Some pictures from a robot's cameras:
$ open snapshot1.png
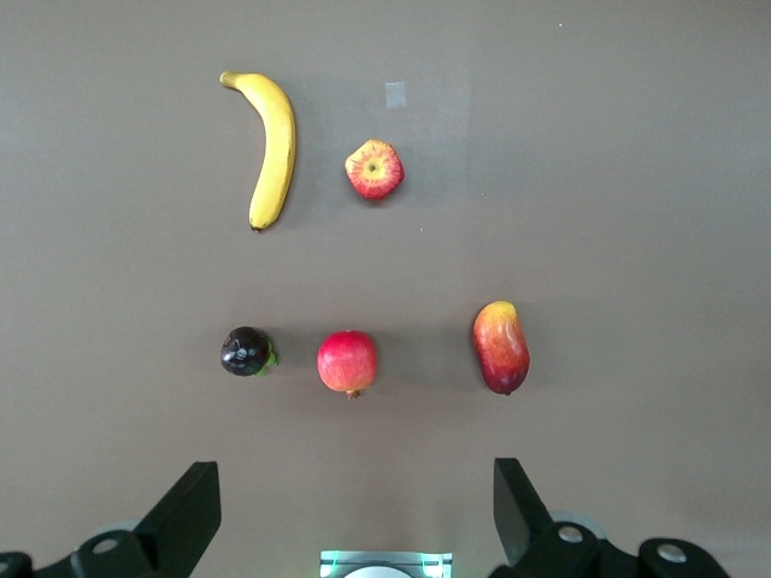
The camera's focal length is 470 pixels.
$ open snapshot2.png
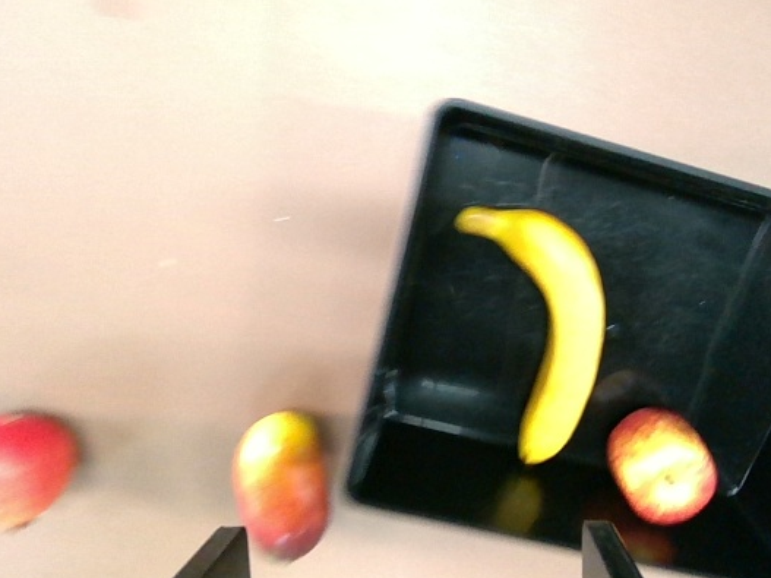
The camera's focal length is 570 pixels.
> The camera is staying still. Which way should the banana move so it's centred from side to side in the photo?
left
